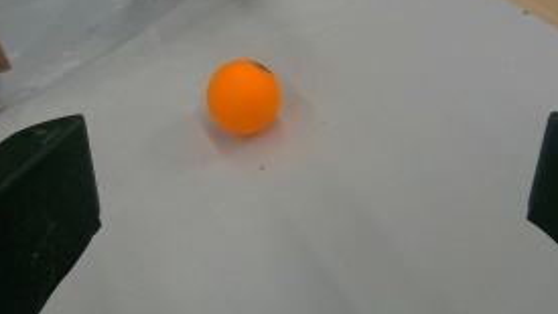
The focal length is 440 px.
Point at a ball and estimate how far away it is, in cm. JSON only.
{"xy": [244, 98], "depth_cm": 22.5}
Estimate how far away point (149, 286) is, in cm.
20.0
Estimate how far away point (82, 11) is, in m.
0.333
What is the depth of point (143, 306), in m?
0.195
